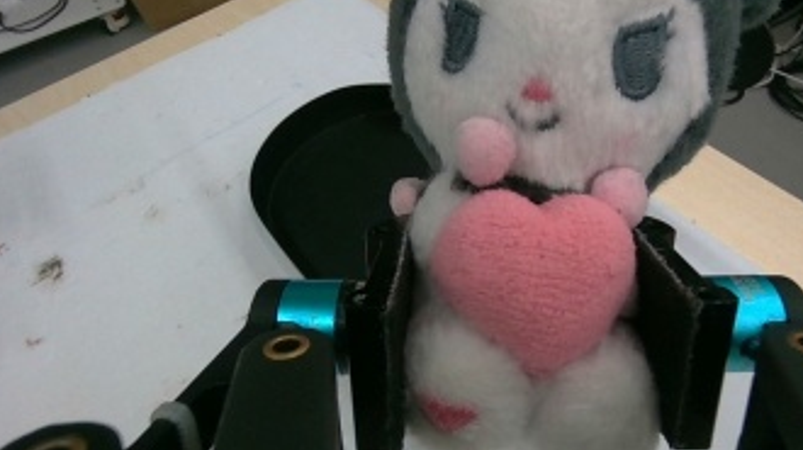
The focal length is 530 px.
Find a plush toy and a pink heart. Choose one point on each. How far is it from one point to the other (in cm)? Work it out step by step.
Plush toy: at (560, 42), depth ≈ 6.1 cm
Pink heart: at (534, 263), depth ≈ 5.8 cm
Difference in the image plane ≈ 2.6 cm
Depth difference = 6.1 − 5.8 = 0.3 cm
Total distance = √(difference in the image plane² + depth difference²) = √(2.6² + 0.3²) = 2.6 cm
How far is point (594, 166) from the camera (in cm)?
6.5
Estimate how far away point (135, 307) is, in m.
0.338
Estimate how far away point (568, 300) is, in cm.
5.9
